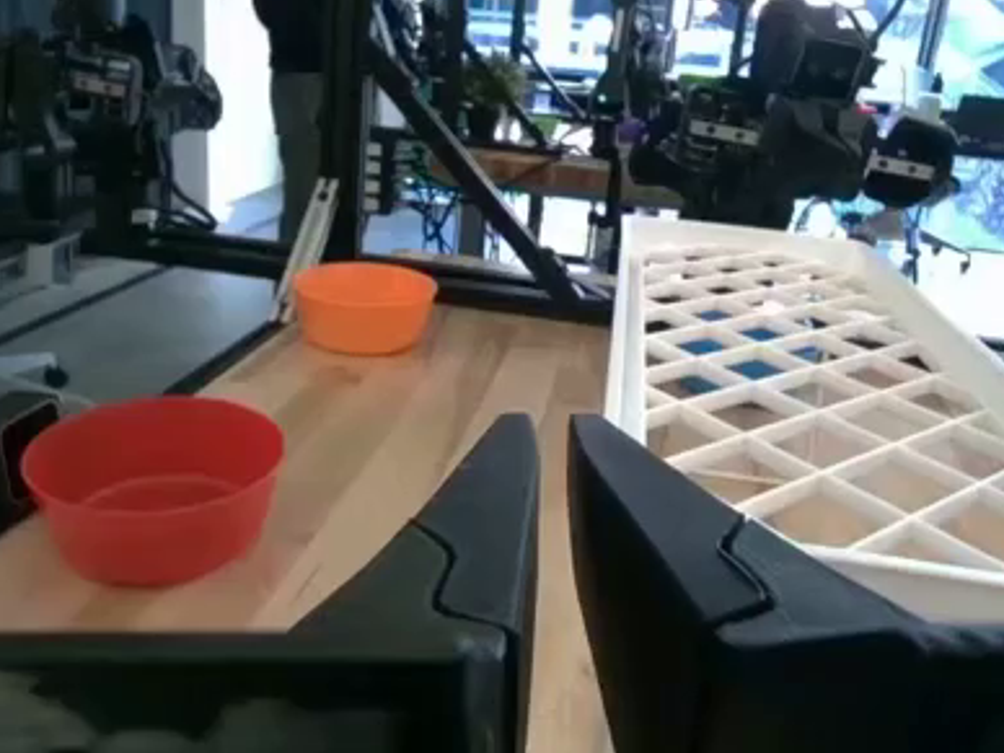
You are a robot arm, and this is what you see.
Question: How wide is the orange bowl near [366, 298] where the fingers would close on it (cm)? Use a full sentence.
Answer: Edge to edge, the orange bowl near [366, 298] spans 10.4 centimetres.

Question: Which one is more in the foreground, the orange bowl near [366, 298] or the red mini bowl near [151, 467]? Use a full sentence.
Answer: In this photo, of the orange bowl near [366, 298] and the red mini bowl near [151, 467], the one closer to the camera is the red mini bowl.

